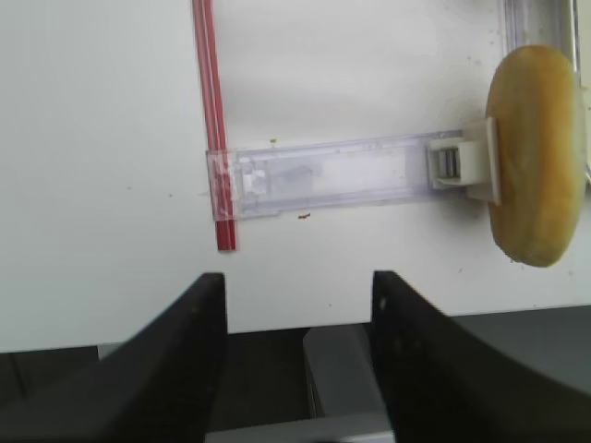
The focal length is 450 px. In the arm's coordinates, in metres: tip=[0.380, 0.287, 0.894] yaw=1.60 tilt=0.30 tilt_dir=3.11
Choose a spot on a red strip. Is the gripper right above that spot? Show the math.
Red strip: at (212, 105)
Spot straight below the gripper: (291, 231)
Gap right in the picture ≈ -0.042 m
Gap up in the picture ≈ 0.070 m
Picture right, in the arm's axes = (cos(yaw), sin(yaw)) = (cos(1.60), sin(1.60)) = (-0.029, 1.000)
Picture up, in the arm's axes = (-sin(yaw), cos(yaw)) = (-1.000, -0.029)
Move = gap right · picture right + gap up · picture up = -0.042 · (-0.029, 1.000) + 0.070 · (-1.000, -0.029) = (-0.069, -0.044) m
Goal = tip + move = (0.380, 0.287) + (-0.069, -0.044) = (0.311, 0.243) m
Distance to move = √((-0.069)² + (-0.044)²) = 0.082 m
Lined up (within 0.02 m)? 0.082 ≥ 0.02, so no
